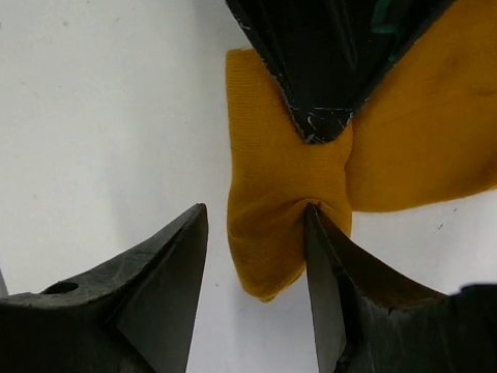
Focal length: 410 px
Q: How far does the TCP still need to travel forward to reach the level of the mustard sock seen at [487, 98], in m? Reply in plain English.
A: Moving straight along its axis, the tool tip reaches the level of the mustard sock seen at [487, 98] after 0.041m.
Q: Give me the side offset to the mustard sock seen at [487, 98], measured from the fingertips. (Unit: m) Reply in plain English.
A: To be in line with the mustard sock seen at [487, 98], the fingertips should slide 0.091m right.
